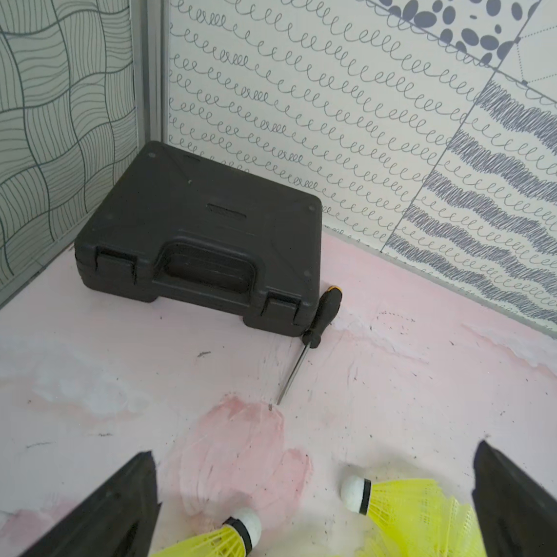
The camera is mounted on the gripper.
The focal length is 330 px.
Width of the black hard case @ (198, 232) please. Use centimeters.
22.3 cm or so.
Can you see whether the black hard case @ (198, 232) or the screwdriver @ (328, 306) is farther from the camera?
The screwdriver is further.
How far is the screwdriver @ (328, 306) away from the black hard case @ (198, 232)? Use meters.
Estimated: 0.164 m.
